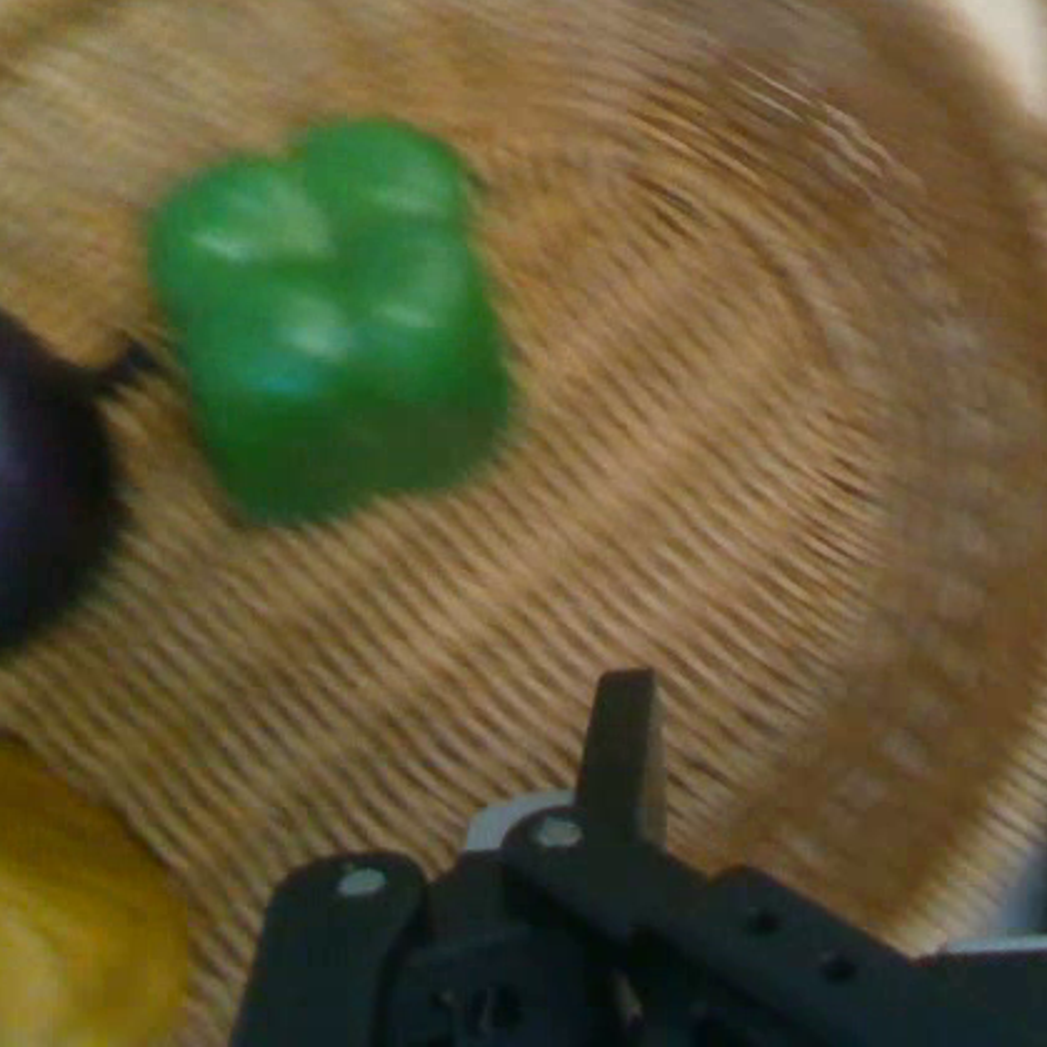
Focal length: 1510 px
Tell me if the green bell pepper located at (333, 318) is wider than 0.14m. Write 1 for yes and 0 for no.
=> 0
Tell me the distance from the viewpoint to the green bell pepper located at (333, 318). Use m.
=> 0.265m
